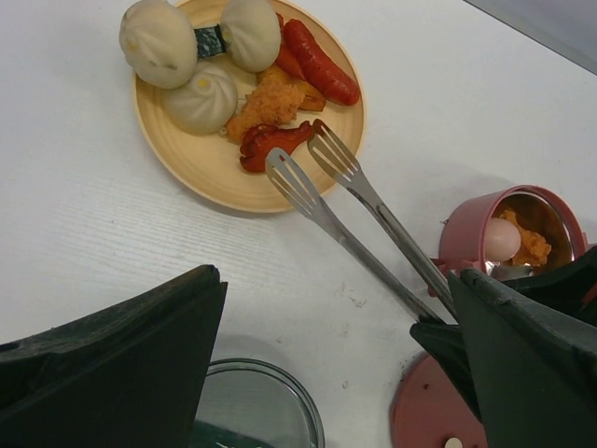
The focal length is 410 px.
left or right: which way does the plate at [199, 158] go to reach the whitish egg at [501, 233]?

Right.

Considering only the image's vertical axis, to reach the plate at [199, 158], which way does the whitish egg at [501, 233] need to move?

Up.

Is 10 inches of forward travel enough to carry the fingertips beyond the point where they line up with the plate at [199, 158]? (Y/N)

Y.

